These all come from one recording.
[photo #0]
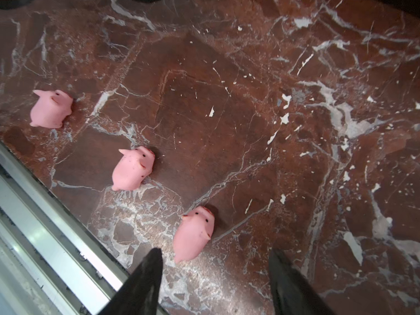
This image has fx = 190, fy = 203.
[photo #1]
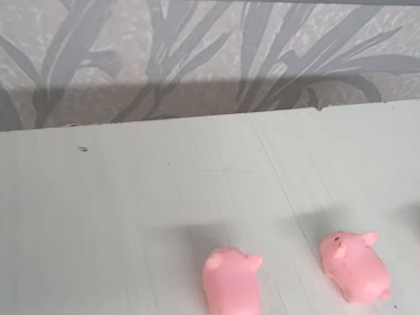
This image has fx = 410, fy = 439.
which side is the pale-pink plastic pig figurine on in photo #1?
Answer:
right
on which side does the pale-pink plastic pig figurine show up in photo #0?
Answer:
left
